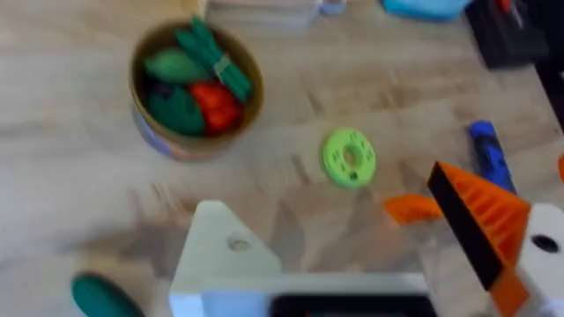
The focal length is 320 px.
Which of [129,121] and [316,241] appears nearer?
[129,121]

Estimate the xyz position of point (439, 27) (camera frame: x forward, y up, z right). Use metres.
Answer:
(0.699, 0.292, 0.348)

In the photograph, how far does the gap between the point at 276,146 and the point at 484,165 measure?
1.405 feet

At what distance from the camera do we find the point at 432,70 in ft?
2.144

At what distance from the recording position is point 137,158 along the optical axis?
1.266 ft

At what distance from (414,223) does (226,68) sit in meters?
0.390

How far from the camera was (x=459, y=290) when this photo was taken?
528 millimetres

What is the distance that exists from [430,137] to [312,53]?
10.75 inches

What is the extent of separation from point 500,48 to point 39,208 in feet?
2.852

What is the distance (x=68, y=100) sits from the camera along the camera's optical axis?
14.60 inches

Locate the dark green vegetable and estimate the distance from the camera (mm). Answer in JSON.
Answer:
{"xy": [104, 298], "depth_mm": 315}

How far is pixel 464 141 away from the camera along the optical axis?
0.638m

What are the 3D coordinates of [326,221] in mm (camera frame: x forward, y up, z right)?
(467, -87, 68)

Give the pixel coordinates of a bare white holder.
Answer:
[224, 251]

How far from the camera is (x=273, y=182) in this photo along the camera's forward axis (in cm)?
45.0

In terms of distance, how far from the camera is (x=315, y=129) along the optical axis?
1.643 ft

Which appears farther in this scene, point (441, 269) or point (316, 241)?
point (441, 269)

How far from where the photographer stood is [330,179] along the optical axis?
488 mm

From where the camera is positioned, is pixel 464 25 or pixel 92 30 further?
pixel 464 25

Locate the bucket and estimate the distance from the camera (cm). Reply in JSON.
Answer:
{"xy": [196, 88], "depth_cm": 37.5}
